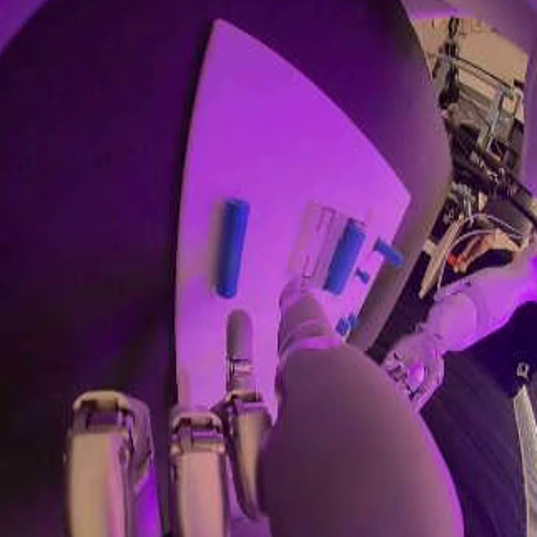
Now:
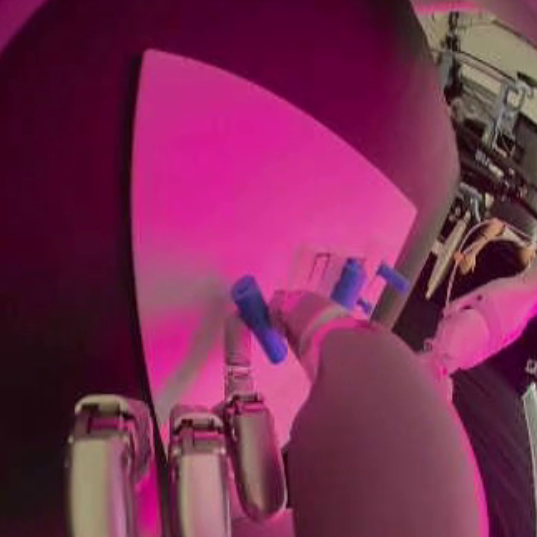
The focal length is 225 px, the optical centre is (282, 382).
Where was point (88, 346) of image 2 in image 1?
[134, 241]
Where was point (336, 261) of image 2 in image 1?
[339, 220]
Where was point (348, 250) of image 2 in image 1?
[350, 212]
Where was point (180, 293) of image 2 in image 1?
[217, 214]
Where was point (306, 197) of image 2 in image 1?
[319, 160]
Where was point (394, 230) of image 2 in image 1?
[390, 211]
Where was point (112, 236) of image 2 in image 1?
[174, 149]
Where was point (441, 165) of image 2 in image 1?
[434, 158]
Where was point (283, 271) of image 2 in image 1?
[297, 221]
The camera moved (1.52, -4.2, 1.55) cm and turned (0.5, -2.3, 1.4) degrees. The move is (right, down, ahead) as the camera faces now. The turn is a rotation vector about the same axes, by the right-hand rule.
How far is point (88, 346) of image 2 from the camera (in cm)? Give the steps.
In image 1: (134, 241)
Lens distortion: too large to triangulate
Depth ~ 8.0 cm
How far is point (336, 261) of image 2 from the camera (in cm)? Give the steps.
In image 1: (339, 220)
Lens distortion: too large to triangulate
Depth ~ 17.0 cm
